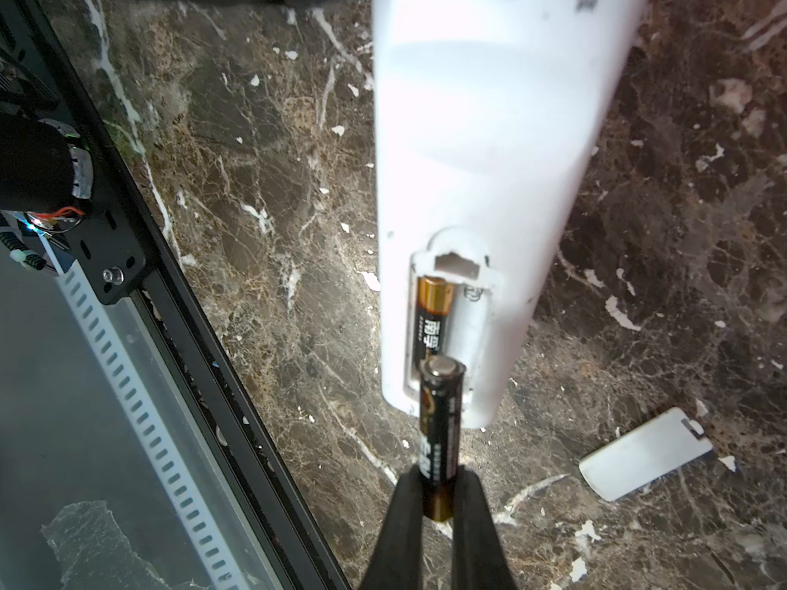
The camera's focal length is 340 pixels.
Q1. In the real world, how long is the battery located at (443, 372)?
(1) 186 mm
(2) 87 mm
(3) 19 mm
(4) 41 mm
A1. 4

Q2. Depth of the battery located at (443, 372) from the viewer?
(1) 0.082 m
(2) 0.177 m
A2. 1

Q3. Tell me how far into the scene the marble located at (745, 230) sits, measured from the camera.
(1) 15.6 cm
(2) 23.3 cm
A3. 1

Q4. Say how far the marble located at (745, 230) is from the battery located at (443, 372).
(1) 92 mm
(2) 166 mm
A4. 2

